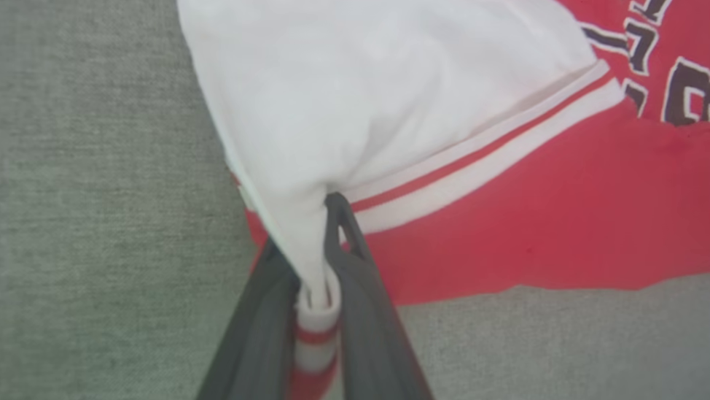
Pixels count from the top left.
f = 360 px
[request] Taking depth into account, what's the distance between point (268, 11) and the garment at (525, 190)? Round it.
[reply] 11 cm.
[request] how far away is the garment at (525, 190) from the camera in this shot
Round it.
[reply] 14 cm.
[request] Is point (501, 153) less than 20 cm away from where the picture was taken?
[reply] Yes.
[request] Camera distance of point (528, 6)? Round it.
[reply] 13 cm.
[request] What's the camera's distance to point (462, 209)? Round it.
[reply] 13 cm.
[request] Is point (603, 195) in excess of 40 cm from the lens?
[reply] No.
